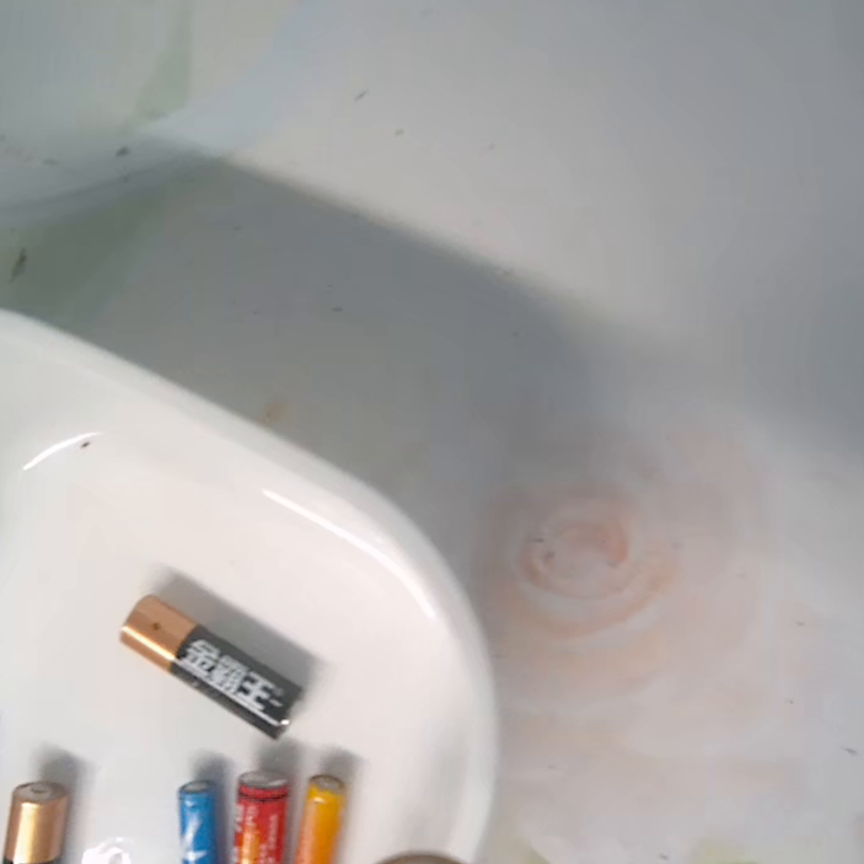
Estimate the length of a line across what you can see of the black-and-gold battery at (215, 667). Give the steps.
Physical span ≈ 4.9 cm
Edges: (130, 614), (290, 715)
Span in the image = √((290 − 130)² + (715 − 614)²) = 189 px
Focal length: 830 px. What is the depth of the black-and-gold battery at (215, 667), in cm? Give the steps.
Depth = focal length × physical span ÷ span in the image = 830 × 4.9 ÷ 189 = 21.5 cm
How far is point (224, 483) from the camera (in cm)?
22.7
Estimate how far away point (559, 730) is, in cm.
21.3
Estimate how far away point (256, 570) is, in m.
0.225
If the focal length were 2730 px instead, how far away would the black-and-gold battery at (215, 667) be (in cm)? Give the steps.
Depth = focal length × physical span ÷ span in the image = 2730 × 4.9 ÷ 189 = 70.8 cm
